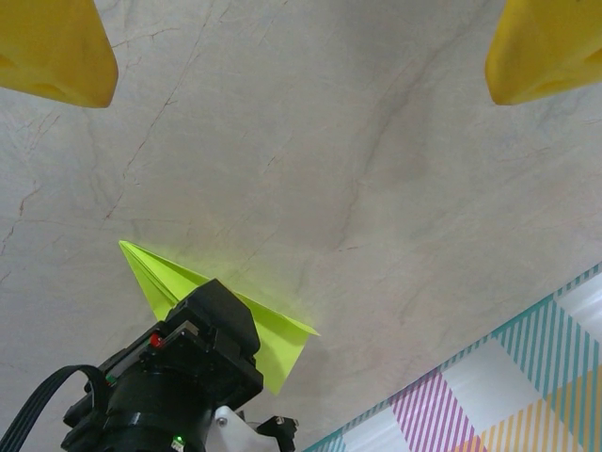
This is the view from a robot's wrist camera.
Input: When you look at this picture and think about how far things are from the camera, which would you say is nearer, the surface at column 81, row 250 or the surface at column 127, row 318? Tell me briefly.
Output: Going with the surface at column 81, row 250.
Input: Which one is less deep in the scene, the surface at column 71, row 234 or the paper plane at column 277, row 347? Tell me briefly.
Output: Should be the surface at column 71, row 234.
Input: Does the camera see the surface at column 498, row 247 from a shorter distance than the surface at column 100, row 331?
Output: No
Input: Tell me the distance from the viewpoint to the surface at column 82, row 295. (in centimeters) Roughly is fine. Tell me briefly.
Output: Estimated at 30 cm.
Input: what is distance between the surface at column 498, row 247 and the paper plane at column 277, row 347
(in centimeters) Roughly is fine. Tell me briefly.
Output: Somewhere around 25 cm.
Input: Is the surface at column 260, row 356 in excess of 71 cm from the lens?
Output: No
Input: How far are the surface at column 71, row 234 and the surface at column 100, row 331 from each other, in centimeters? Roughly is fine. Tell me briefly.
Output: Approximately 11 cm.
